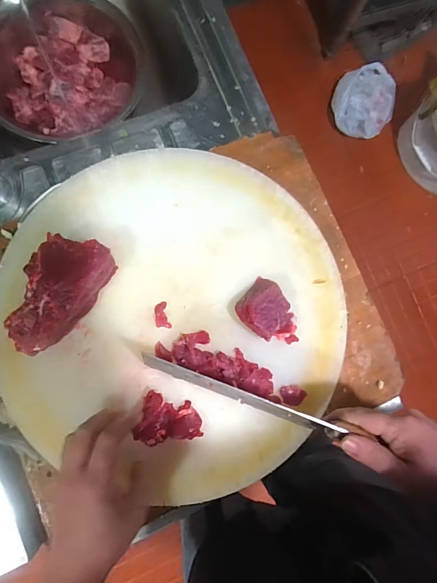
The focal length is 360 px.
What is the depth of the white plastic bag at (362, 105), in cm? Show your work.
Edges: (367, 64), (366, 139)
Actual span ≈ 28.1 cm
Apparent span = sqrt((367 - 366)^2 + (139 - 64)^2) = 75 px
Distance from the camera = focal length * actual span / apparent span = 360 * 28.1 / 75 = 134.9 cm
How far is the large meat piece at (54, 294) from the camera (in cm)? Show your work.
Edges: (93, 239), (19, 352)
Actual span ≈ 14.6 cm
Apparent span = sqrt((93 - 19)^2 + (352 - 239)^2) = 135 px
Distance from the camera = focal length * actual span / apparent span = 360 * 14.6 / 135 = 38.9 cm
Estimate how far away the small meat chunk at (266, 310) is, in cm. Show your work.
Edges: (243, 294), (298, 340)
Actual span ≈ 8.3 cm
Apparent span = sqrt((298 - 243)^2 + (340 - 294)^2) = 72 px
Distance from the camera = focal length * actual span / apparent span = 360 * 8.3 / 72 = 41.5 cm
